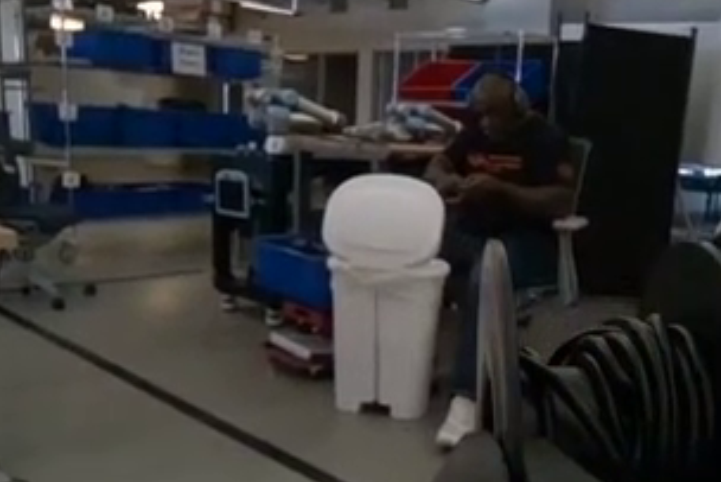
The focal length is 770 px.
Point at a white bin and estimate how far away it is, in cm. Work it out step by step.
Pixel: (385, 300)
Edges: (336, 337), (435, 339)
Size in pixels = √((435 − 336)² + (339 − 337)²) = 99 px
True size ≈ 38.5 cm
Depth = focal length × true size / size in pixels = 770 × 38.5 / 99 = 299.4 cm
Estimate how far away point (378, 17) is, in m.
5.551
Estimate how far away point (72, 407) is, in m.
2.842
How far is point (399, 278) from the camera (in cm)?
273.5
